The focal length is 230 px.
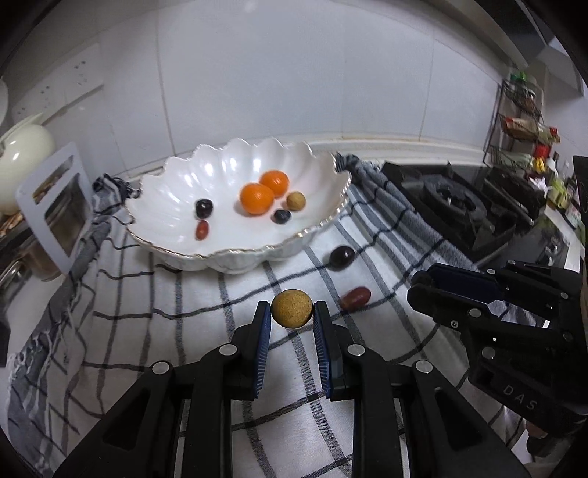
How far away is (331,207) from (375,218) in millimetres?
81

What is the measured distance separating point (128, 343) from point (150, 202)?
0.183 m

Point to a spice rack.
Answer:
(526, 124)

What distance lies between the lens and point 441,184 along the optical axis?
0.315 meters

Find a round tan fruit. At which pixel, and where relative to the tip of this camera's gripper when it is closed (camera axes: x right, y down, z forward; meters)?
(292, 308), offset (0.001, -0.004, -0.016)

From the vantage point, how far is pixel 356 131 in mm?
440

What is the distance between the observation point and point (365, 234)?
0.934 ft

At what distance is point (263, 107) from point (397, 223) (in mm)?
303

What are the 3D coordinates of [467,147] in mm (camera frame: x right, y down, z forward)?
(628, -365, 560)

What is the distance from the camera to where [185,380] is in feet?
0.211

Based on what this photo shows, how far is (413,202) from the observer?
268mm

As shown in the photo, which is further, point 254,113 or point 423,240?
point 254,113

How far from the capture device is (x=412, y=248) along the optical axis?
0.835 feet

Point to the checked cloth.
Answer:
[199,334]

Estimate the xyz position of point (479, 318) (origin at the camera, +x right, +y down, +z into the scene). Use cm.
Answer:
(9.2, 3.3, 7.8)

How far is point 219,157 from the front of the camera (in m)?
0.357

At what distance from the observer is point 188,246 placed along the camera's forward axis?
25.2 centimetres

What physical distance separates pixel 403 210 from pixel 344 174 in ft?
0.294

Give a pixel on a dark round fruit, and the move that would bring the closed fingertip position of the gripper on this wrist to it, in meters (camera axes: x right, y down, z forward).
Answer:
[342, 256], offset (0.054, -0.028, 0.105)

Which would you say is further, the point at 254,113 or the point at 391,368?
the point at 254,113

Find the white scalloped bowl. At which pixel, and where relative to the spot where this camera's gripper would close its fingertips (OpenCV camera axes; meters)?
(176,187), offset (-0.177, -0.131, 0.177)

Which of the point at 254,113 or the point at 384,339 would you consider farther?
the point at 254,113

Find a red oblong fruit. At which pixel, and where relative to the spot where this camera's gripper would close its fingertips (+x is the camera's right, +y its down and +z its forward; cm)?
(355, 298), offset (6.2, 1.1, 7.6)
